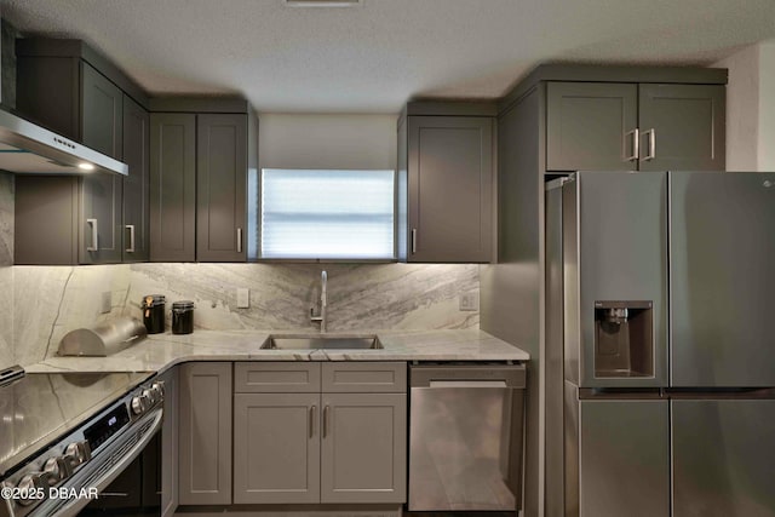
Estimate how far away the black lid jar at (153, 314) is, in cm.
277.3
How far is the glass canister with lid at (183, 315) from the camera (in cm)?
276.6
